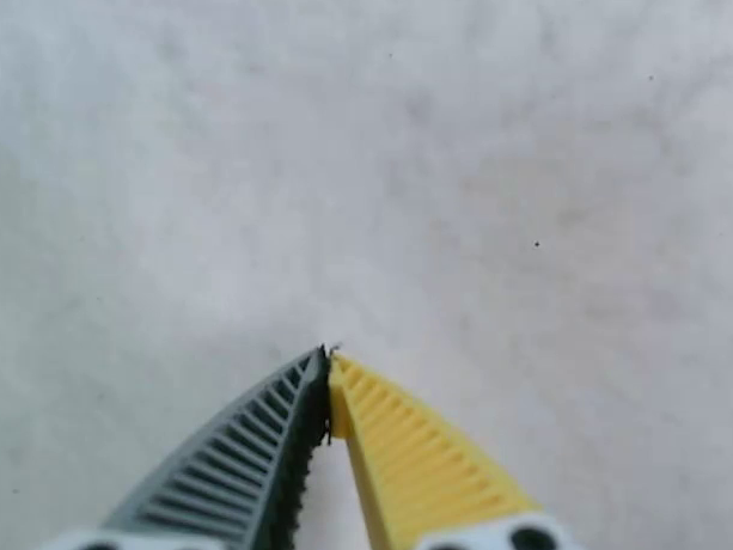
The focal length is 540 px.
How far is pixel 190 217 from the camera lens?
0.180 meters

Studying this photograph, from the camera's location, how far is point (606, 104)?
0.572 feet

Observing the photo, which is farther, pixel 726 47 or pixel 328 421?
pixel 726 47

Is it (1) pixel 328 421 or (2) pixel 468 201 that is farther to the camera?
(2) pixel 468 201

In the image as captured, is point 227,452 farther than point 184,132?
No

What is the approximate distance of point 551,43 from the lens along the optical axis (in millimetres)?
179

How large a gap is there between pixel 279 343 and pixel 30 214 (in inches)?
3.87

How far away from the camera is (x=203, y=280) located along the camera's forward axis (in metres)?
0.175

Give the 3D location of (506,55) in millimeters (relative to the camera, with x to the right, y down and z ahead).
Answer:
(46, -73, 180)

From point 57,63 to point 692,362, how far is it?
0.764 ft

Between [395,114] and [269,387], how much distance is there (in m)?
0.106

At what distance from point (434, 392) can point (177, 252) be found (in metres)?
0.094

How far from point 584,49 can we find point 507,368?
107 mm

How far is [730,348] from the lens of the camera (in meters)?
0.157

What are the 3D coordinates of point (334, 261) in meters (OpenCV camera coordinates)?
(-0.010, -0.004, 0.172)

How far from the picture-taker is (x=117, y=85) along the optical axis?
0.629 feet

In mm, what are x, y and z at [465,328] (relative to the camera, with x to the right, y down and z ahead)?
(30, 16, 164)

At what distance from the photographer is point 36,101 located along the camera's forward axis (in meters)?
0.193

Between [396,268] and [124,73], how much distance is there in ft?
0.393

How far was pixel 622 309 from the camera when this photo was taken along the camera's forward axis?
0.531ft

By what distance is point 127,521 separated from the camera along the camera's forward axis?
78mm
